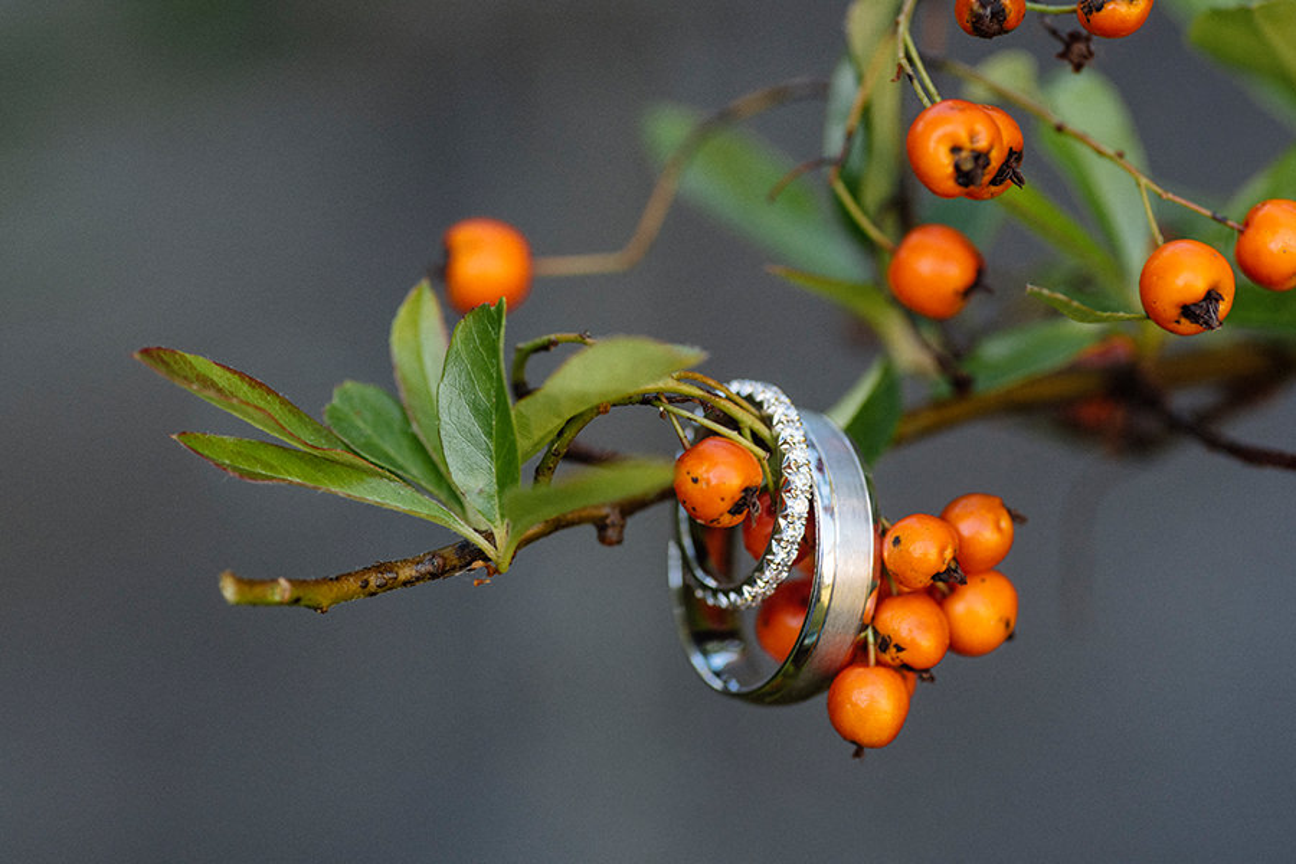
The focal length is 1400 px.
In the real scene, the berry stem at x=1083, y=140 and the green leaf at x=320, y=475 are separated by 6 cm, point to point.
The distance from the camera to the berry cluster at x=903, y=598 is 10 cm.
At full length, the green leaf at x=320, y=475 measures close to 2 cm.
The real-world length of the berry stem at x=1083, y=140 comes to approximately 3 cm.
